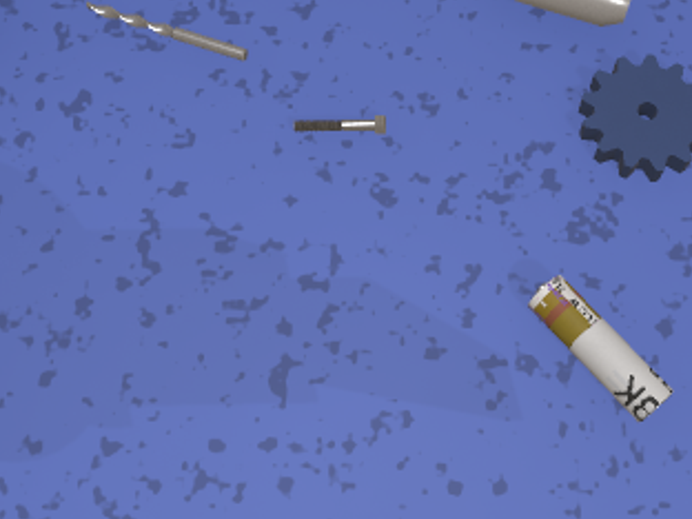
Input: Quick sanity check: the gear at pixel column 635, row 134 more than 0.12 m out from the camera?
Output: Yep
Input: Quick sanity check: the spot at column 513, row 500 more than 0.11 m out from the camera?
Output: Yep
Input: Quick sanity check: the bolt at pixel column 342, row 125 more than 0.1 m out from the camera?
Output: Yep
